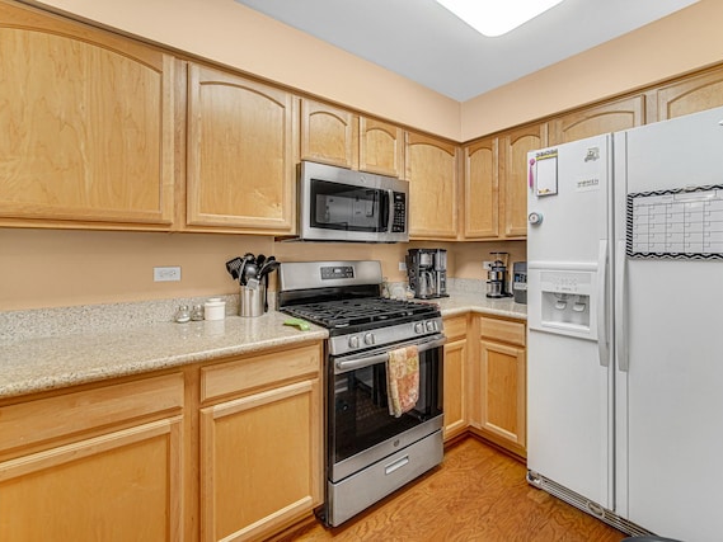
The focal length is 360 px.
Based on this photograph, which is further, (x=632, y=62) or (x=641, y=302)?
(x=632, y=62)

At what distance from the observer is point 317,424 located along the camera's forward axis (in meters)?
1.70

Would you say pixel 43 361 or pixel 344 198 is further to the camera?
pixel 344 198

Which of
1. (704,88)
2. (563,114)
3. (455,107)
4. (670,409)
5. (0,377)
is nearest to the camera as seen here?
(0,377)

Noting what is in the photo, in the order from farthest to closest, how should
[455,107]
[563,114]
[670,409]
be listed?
1. [455,107]
2. [563,114]
3. [670,409]

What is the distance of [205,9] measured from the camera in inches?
67.8

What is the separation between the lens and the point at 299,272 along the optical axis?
2.31 m

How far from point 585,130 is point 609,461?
185cm

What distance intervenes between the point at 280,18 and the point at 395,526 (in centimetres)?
266

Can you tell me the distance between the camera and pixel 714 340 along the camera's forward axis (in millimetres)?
1298

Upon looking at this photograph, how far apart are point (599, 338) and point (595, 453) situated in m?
0.56

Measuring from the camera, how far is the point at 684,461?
4.53 feet

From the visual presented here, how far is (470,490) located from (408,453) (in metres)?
0.40

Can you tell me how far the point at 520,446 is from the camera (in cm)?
218

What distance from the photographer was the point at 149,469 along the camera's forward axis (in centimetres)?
131

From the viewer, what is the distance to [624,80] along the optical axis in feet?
6.53

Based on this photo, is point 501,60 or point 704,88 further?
point 501,60

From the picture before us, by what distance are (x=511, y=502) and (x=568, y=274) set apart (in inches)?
48.6

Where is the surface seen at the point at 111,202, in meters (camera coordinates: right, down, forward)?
(-1.03, -0.28, 1.53)

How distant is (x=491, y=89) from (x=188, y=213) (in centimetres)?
232

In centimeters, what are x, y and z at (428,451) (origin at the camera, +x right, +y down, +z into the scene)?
(40, 106, 210)

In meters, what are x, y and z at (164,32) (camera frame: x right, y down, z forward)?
(-0.85, -1.04, 1.61)

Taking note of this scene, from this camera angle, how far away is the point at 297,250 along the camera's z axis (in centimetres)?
237
